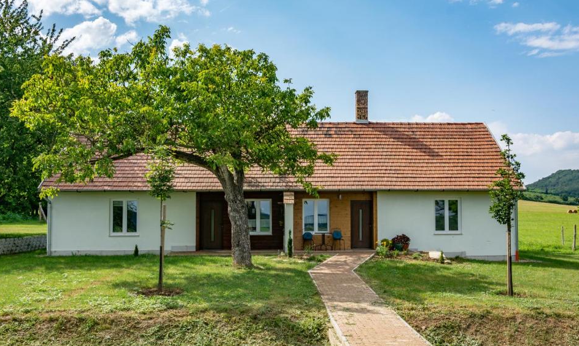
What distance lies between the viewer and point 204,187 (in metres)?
20.4

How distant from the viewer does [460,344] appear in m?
9.76

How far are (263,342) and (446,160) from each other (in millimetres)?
14747

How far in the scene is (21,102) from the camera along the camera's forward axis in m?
14.8

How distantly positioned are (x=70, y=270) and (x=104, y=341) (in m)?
7.42

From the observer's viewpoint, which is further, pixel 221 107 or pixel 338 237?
pixel 338 237

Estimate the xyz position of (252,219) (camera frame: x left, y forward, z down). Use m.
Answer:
(1.66, 21.55, 2.05)

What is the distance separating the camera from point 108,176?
15.2 metres

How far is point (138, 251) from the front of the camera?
802 inches

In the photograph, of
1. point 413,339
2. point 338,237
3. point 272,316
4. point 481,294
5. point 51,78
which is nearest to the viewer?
point 413,339

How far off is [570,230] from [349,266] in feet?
91.6

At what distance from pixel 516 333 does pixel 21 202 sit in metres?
24.4

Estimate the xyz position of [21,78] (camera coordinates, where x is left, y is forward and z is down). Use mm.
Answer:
(12759, 23160, -4472)

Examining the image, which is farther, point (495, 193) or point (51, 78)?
point (51, 78)

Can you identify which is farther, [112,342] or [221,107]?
[221,107]

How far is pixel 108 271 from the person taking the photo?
1626 cm

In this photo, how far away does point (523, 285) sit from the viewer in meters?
14.2

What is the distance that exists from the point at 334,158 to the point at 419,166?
17.3ft

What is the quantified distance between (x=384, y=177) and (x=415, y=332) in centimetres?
1190

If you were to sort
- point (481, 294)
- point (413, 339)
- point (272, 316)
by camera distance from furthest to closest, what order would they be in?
point (481, 294) > point (272, 316) > point (413, 339)

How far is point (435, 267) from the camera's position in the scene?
17206mm

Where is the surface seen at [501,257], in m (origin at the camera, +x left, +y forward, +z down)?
(-8.95, 20.26, 3.57)

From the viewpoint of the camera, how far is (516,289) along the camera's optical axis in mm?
13560
